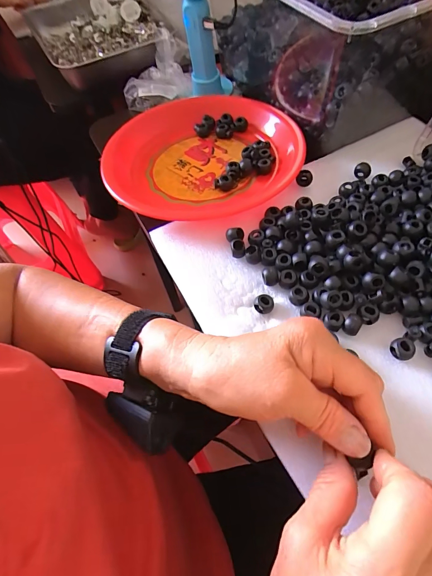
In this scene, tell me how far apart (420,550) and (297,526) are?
5.6cm

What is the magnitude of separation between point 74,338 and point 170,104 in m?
0.343

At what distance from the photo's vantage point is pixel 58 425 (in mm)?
220

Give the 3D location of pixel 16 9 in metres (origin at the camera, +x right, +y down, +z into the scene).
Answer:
(-0.342, -0.476, 0.594)

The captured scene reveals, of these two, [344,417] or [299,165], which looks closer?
[344,417]

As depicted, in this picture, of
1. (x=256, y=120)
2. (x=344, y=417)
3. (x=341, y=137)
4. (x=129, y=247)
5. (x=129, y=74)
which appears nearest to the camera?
(x=344, y=417)

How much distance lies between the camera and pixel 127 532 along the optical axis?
8.27 inches

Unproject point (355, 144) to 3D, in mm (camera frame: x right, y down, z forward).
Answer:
(170, -173, 402)

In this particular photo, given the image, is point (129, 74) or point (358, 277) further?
point (129, 74)

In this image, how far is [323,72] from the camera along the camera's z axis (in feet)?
1.211

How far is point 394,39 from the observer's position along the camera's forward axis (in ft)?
1.172

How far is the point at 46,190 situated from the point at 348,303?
3.682 ft

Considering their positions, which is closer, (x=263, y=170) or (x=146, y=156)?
(x=263, y=170)

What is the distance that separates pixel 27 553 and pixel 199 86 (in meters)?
0.507

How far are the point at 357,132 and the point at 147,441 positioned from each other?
401 millimetres

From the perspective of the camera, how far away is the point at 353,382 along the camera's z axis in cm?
19.1

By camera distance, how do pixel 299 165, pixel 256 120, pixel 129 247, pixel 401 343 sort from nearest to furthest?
pixel 401 343, pixel 299 165, pixel 256 120, pixel 129 247

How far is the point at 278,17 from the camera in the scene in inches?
16.51

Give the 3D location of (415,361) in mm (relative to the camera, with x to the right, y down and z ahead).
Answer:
(162, 60, 259)

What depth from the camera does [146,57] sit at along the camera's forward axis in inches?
19.52

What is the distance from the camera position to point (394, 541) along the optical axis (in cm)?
13.2

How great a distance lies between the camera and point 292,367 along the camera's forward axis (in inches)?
7.35

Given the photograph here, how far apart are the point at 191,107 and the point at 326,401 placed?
0.411 m
